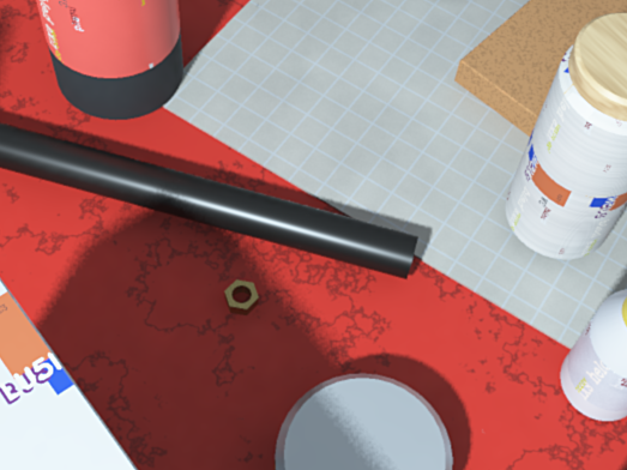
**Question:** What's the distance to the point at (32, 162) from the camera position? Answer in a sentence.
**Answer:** The distance between the lens and the point at (32, 162) is 22.4 in.

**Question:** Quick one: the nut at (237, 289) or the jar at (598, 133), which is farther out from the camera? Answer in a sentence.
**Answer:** Comparing the nut at (237, 289) and the jar at (598, 133), the more distant object is the nut.

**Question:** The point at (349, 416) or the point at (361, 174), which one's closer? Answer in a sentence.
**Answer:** Weighing the point at (361, 174) against the point at (349, 416) for camera distance, the nearer is the point at (349, 416).

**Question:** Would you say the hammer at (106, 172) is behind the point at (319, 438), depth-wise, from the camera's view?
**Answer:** yep

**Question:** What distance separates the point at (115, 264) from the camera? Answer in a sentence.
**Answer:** The point at (115, 264) has a depth from the camera of 22.3 in.

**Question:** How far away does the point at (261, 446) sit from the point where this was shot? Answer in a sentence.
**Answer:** The photo places the point at (261, 446) at a depth of 20.5 in.

